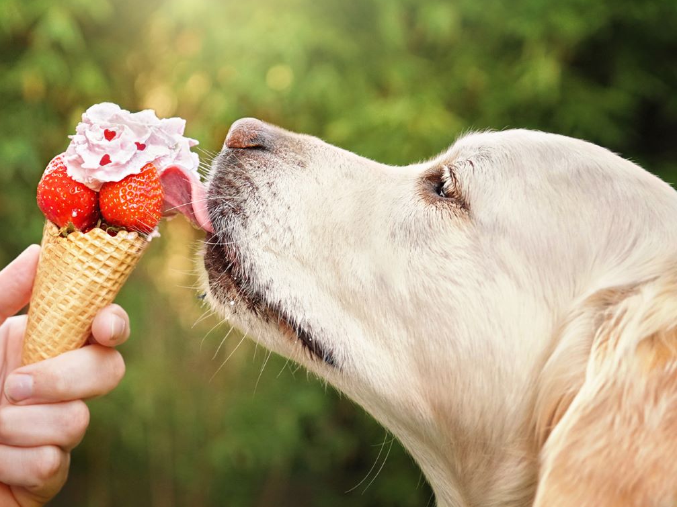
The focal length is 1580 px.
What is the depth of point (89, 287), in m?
0.776
